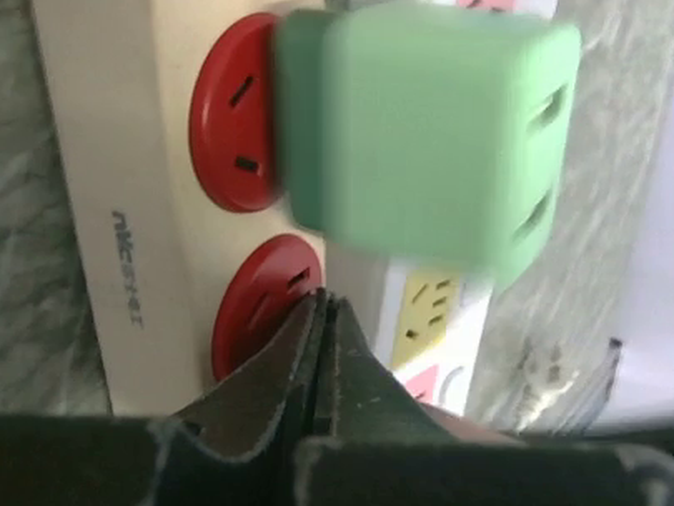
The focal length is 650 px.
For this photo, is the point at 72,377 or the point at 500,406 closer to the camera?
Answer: point at 72,377
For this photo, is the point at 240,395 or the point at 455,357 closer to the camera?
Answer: point at 240,395
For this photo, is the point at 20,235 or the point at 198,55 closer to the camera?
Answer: point at 198,55
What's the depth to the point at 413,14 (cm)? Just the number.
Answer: 10
